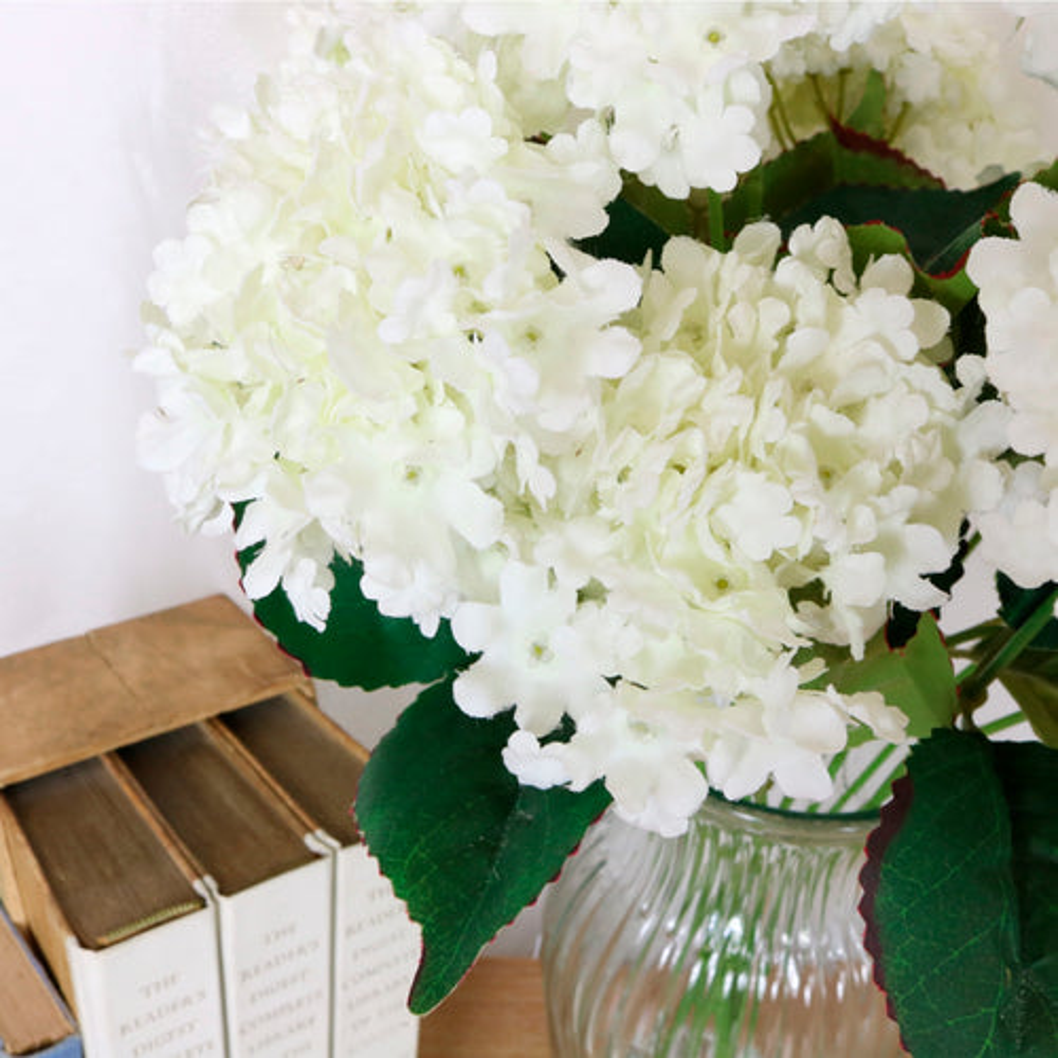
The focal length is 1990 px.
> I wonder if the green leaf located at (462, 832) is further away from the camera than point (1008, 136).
No.
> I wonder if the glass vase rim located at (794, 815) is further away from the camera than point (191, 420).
Yes.
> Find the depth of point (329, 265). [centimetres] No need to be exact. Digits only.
65
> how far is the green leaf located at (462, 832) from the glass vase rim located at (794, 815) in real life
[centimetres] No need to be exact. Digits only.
14
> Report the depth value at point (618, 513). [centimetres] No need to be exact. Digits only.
64
